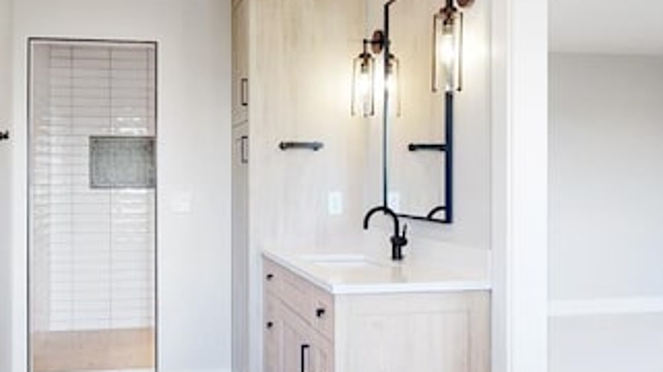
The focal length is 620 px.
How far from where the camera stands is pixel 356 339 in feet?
7.17

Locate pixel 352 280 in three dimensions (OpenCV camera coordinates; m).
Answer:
(0.06, 0.33, 2.27)

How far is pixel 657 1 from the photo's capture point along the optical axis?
4680 millimetres

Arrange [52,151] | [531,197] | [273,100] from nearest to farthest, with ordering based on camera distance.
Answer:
[531,197] < [273,100] < [52,151]

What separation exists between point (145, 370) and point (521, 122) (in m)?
2.79

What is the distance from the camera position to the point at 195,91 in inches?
149

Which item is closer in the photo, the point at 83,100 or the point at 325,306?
the point at 325,306

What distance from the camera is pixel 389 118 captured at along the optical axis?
3.18 m

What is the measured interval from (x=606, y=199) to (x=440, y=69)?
4.65 m

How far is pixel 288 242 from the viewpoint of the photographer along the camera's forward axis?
3.38 metres

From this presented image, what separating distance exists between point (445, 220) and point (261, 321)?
1271 mm

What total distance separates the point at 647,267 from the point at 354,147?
4.48m

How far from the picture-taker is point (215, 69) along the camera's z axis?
12.6ft

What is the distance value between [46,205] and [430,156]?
2.65m

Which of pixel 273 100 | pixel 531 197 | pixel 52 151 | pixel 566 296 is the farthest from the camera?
pixel 566 296

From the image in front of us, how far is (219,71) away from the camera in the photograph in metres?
3.83

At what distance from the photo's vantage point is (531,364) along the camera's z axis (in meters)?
2.20

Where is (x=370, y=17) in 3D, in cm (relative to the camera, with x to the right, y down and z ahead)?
(19, -90, 340)

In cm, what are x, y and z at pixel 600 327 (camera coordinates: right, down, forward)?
(228, 123, 592)

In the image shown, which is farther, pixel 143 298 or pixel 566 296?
pixel 566 296

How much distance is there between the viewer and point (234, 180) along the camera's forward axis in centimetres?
373

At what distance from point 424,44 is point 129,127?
7.36 feet

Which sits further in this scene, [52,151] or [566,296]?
[566,296]
